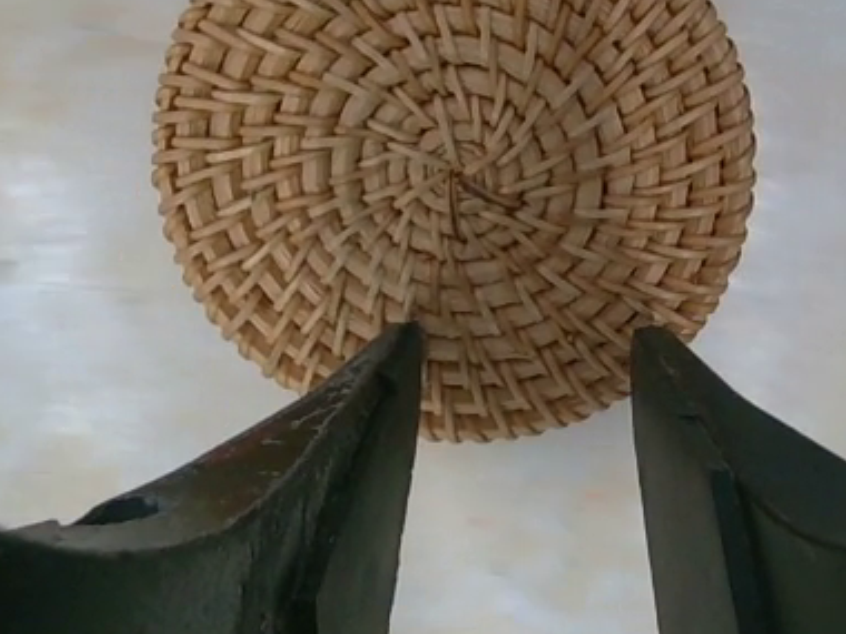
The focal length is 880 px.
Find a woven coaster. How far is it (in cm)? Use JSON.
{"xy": [450, 147], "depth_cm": 13.7}
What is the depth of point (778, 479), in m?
0.08
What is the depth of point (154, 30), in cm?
13.8
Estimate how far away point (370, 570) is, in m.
0.10
